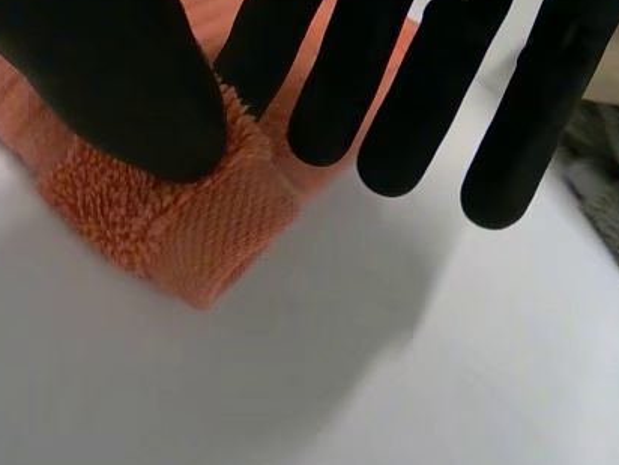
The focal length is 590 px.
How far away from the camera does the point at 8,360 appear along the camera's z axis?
0.109 meters

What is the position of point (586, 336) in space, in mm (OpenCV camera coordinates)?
(96, 36, 205)

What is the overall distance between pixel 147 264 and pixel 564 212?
0.621 ft

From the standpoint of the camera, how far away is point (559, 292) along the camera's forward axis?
0.212 m

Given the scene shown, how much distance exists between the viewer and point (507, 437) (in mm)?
159

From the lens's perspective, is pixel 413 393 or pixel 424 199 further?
pixel 424 199

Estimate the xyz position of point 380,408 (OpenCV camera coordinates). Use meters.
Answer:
(0.017, 0.043, 0.145)

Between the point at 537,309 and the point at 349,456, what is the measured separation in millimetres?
98

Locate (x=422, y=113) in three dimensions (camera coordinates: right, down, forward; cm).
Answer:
(2.6, -2.7, 13.3)

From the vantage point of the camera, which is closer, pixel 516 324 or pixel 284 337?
pixel 284 337

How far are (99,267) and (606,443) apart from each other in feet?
0.504

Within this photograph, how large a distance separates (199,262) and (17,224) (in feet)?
0.132

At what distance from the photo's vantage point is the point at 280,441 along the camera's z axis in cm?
12.7

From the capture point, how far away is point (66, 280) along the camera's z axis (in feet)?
0.403

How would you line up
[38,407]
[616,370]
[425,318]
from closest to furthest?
1. [38,407]
2. [425,318]
3. [616,370]

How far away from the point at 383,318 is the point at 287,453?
0.163ft

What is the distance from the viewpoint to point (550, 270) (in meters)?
0.218

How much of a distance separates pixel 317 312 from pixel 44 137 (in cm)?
7.6

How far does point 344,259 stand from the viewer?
167 millimetres

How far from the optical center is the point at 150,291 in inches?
5.16

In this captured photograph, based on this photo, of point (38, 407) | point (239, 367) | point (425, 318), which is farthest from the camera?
point (425, 318)

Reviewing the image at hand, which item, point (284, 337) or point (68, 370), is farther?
point (284, 337)

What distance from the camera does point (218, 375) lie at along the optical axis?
12.8cm
